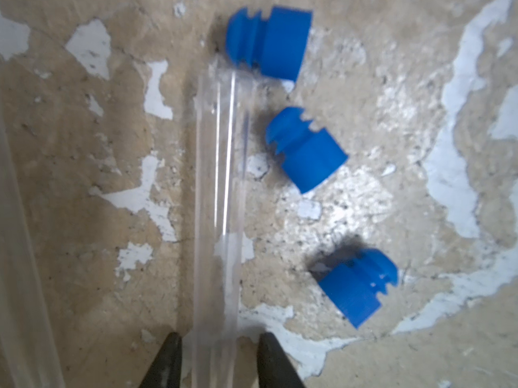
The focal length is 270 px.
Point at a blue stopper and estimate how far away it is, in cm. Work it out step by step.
Pixel: (261, 43)
Opposite edges: (227, 31), (305, 47)
Size in pixels = √((305 - 227)² + (47 - 31)²) = 80 px
Physical size ≈ 2.1 cm
Depth = focal length · physical size / size in pixels = 270 · 2.1 / 80 = 7.1 cm
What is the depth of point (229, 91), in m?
0.082
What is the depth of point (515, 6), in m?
0.074
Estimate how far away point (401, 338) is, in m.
0.094
